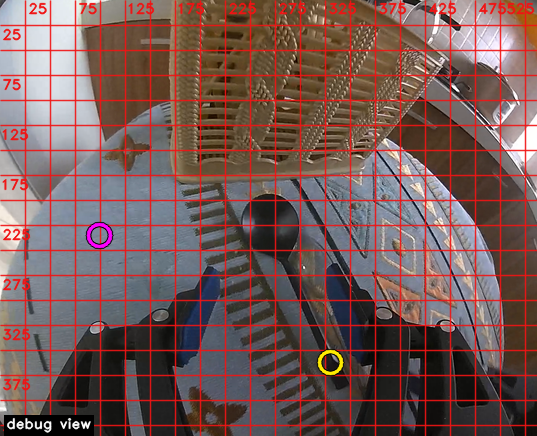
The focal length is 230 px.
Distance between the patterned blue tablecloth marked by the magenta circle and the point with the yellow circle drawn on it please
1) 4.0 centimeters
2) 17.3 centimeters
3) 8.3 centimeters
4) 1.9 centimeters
2)
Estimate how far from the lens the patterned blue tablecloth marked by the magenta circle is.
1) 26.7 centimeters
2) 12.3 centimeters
2)
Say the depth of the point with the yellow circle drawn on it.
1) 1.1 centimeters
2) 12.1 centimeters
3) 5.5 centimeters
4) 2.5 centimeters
2)
